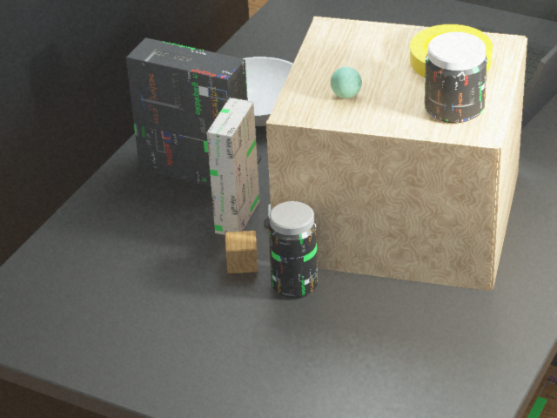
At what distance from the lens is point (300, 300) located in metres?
2.111

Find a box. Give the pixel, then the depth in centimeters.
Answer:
[179, 104], 225.6 centimeters

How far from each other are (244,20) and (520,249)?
40.10 inches

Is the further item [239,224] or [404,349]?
[239,224]

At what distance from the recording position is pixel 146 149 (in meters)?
2.340

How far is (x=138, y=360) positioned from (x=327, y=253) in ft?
1.025

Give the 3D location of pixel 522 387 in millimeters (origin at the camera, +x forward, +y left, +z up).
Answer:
(1959, -313, -230)

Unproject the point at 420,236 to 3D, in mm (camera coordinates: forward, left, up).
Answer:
(2084, -194, -37)

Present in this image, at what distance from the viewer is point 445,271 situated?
2.110 metres

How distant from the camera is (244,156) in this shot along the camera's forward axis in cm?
219.0

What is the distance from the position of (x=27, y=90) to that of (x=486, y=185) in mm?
780

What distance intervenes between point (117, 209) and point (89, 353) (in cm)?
31.7

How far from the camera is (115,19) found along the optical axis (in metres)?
2.564

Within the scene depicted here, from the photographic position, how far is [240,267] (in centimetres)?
215.6

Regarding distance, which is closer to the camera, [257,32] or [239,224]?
[239,224]

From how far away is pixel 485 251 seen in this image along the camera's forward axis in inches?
81.55

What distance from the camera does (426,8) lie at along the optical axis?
272.7 cm

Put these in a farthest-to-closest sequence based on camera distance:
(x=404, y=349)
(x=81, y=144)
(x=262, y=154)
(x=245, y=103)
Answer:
(x=81, y=144) > (x=262, y=154) > (x=245, y=103) > (x=404, y=349)
